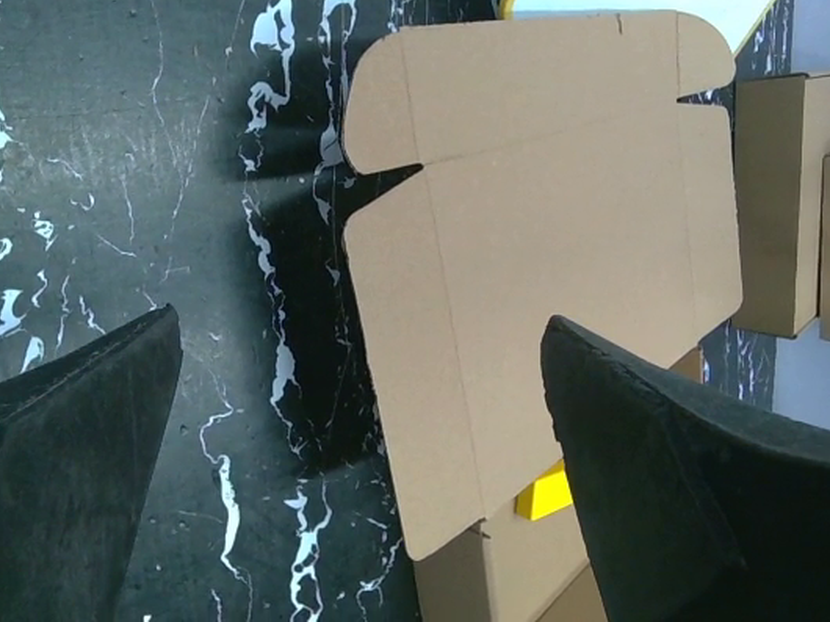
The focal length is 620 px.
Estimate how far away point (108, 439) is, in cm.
10.9
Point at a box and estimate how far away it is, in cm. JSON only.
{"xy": [791, 119], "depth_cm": 57.7}
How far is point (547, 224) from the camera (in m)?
0.333
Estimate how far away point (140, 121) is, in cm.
24.0
